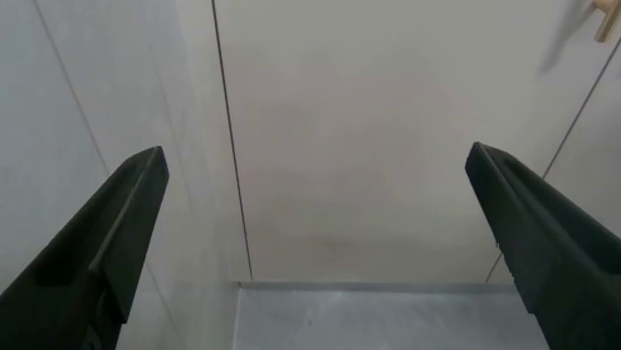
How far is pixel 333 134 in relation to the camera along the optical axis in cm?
46.3

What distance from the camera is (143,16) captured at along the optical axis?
0.867 ft

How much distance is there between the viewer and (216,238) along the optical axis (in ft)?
1.767

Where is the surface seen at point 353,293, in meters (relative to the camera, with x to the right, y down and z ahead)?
(0.079, 0.221, 0.762)

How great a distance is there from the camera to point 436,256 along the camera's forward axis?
65.1 cm

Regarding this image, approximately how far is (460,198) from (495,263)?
19.2cm

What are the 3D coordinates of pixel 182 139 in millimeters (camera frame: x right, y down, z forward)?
(-115, -32, 362)

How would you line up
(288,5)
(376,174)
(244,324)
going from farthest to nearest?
(244,324), (376,174), (288,5)

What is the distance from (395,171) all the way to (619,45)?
25.1 cm

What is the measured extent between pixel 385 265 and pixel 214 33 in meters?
0.452

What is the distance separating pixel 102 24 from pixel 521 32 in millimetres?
360

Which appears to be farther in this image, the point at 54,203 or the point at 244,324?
the point at 244,324

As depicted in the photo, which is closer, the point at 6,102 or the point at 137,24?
the point at 6,102

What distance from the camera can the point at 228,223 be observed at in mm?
562

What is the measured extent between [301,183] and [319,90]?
138 mm

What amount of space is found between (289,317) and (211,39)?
0.520 meters

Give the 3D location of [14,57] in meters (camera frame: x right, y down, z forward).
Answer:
(-0.104, -0.041, 0.136)

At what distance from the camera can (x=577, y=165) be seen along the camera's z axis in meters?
0.515

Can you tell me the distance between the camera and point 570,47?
15.86 inches

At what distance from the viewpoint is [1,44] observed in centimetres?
13.0

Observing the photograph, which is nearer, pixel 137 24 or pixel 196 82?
pixel 137 24

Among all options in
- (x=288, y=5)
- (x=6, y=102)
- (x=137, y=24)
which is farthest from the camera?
(x=288, y=5)

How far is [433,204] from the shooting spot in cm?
55.9
